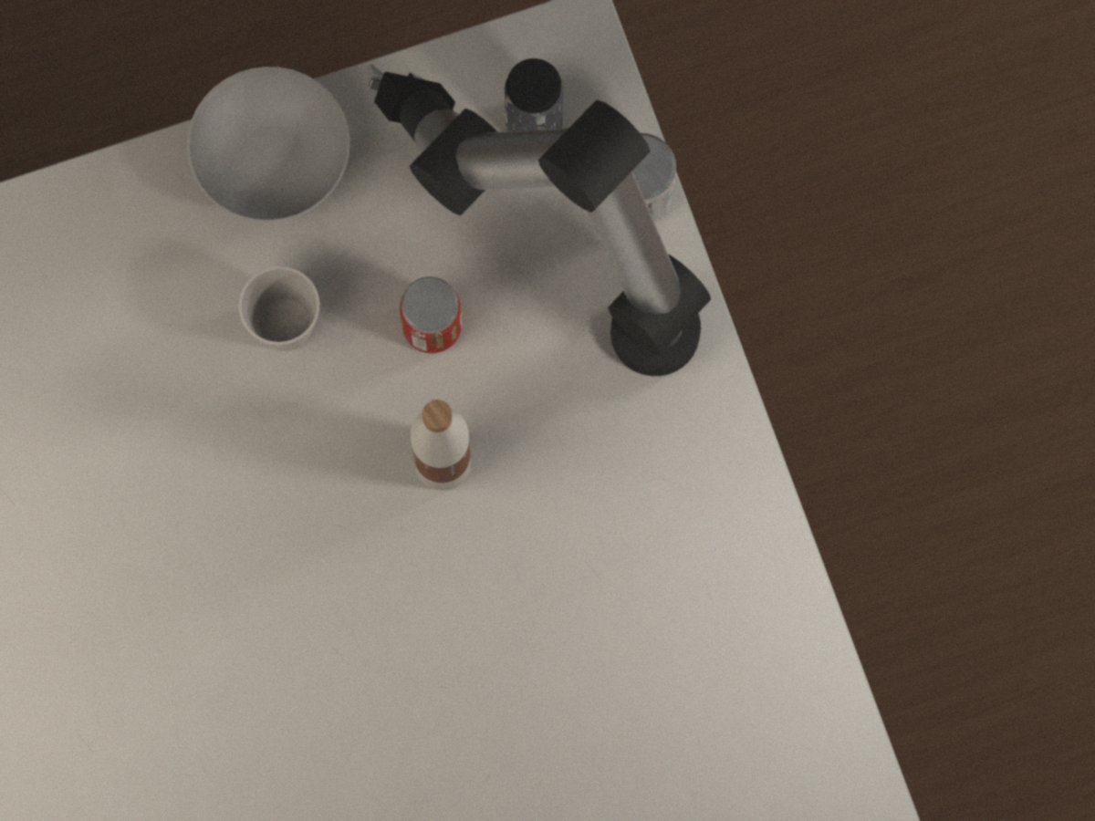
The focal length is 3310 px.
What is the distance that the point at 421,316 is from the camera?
11.436 ft

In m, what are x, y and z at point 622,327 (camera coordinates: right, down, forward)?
(0.079, -0.088, 3.475)

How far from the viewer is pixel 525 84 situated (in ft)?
11.485

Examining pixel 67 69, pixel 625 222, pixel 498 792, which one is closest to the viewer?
pixel 625 222

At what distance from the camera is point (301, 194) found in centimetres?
360.3

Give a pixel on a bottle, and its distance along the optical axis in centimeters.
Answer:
(441, 446), 337.9 centimeters

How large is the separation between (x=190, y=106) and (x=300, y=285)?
1000mm

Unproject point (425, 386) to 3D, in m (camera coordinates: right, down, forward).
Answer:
(-0.131, -0.026, 3.566)

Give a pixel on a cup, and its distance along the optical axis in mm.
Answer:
(279,307), 3581 mm

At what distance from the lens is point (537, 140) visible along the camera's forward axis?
10.545ft

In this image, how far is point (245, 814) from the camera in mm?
3460

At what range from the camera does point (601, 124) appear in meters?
3.155

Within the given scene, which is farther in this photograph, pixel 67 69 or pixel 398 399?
pixel 67 69

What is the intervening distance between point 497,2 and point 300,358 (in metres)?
1.079

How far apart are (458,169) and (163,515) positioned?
53.0 cm

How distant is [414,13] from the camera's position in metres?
4.503

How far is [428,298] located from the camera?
349.0cm

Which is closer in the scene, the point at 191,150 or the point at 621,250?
the point at 621,250

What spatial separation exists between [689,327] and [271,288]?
0.450 meters
